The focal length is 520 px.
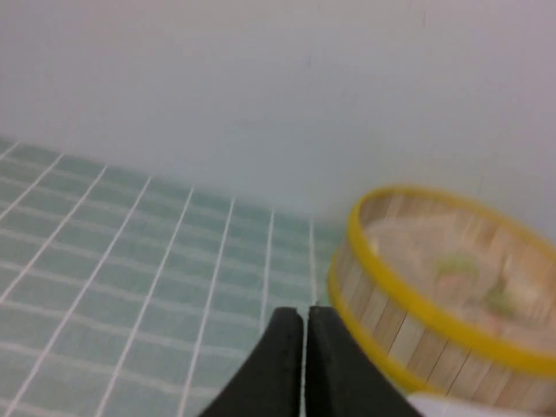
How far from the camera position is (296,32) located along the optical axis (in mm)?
533

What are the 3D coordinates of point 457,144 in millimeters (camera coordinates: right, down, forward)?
(204, -73, 588)

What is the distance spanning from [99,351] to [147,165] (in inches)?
10.97

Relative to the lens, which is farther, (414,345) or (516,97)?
(516,97)

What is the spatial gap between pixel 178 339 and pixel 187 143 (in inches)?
10.18

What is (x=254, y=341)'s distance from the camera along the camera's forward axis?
0.42m

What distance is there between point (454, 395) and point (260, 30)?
0.38 m

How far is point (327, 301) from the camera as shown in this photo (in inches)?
19.43

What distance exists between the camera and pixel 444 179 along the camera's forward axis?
607 mm

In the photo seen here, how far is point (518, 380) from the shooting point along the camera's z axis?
391mm

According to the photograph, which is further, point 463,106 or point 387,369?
point 463,106

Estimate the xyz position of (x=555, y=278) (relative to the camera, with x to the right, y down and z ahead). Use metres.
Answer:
(0.298, 0.075, 0.553)

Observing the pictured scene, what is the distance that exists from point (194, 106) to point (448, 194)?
1.018ft

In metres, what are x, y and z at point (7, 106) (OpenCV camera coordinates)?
(-0.286, -0.108, 0.570)

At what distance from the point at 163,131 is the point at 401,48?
26.9cm

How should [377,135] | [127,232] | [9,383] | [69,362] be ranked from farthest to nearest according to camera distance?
[377,135] → [127,232] → [69,362] → [9,383]

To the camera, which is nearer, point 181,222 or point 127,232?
point 127,232

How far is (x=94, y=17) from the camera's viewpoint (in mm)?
528

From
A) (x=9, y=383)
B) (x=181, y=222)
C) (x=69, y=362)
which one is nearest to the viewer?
(x=9, y=383)

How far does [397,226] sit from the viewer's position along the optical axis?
60.6cm

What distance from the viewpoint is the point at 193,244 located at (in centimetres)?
51.2

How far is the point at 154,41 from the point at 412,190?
32.4 cm

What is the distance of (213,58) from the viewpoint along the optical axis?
1.789 feet
